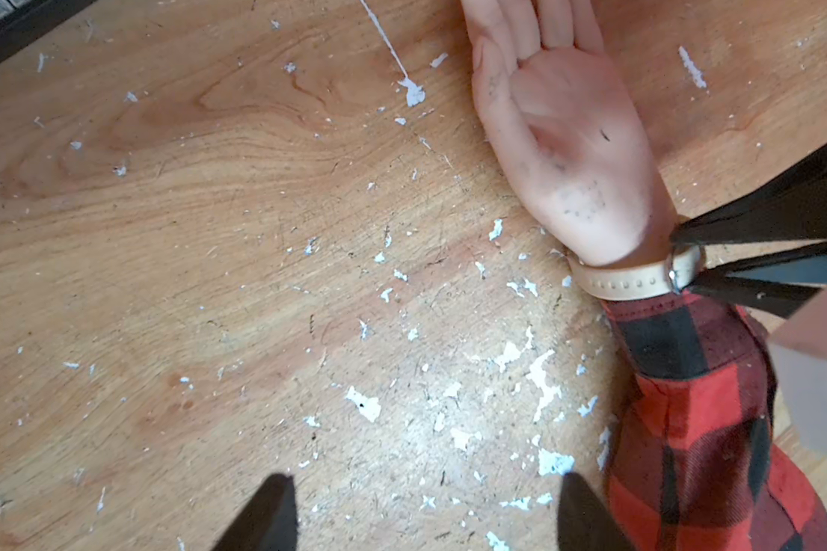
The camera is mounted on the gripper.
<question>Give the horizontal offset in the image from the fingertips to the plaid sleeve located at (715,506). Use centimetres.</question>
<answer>The lateral offset of the plaid sleeve located at (715,506) from the gripper fingertips is 13.6 cm to the right.</answer>
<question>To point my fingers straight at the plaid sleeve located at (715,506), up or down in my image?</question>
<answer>Judging by the wrist camera, the tool tip reaches alignment with the plaid sleeve located at (715,506) by moving down.</answer>
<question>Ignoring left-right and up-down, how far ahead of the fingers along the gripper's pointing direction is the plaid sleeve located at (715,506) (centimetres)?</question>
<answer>Projected onto the approach axis, the distance from the fingertips to the plaid sleeve located at (715,506) comes to 8.9 cm.</answer>
